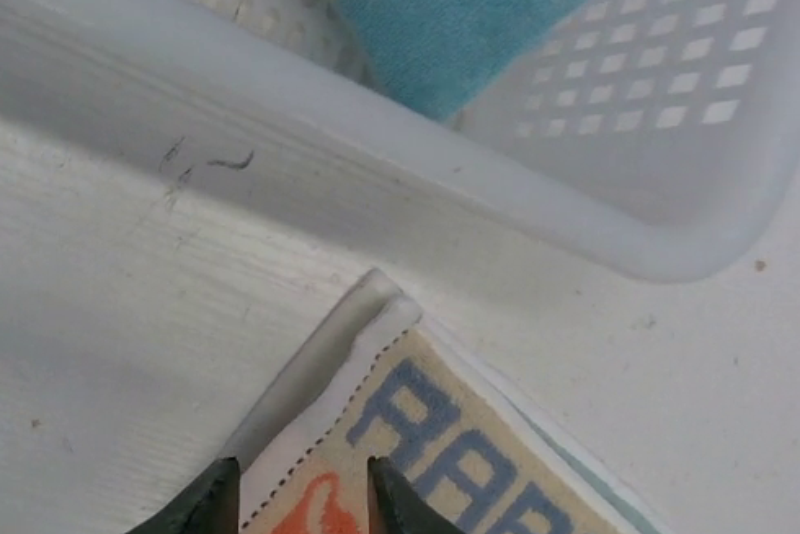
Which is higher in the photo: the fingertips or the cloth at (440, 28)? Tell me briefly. In the photo, the cloth at (440, 28) appears higher than the fingertips.
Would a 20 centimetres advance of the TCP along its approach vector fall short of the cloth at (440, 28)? No
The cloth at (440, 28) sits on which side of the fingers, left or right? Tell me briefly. Right, that's it.
